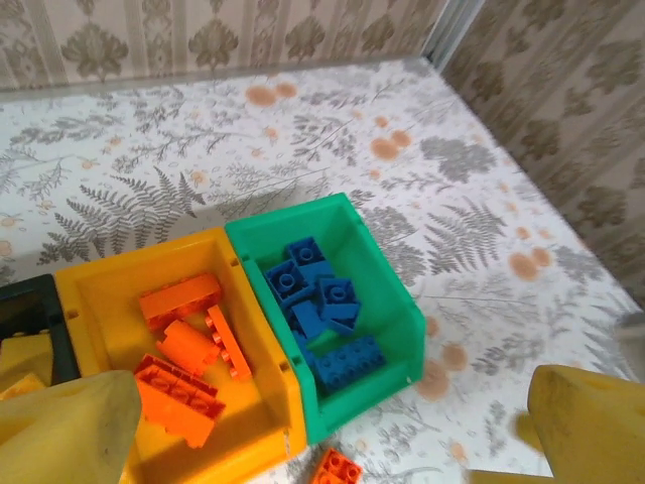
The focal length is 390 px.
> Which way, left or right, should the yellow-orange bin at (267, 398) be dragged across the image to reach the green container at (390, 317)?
Right.
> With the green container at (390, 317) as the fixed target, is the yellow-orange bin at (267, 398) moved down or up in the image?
Up.
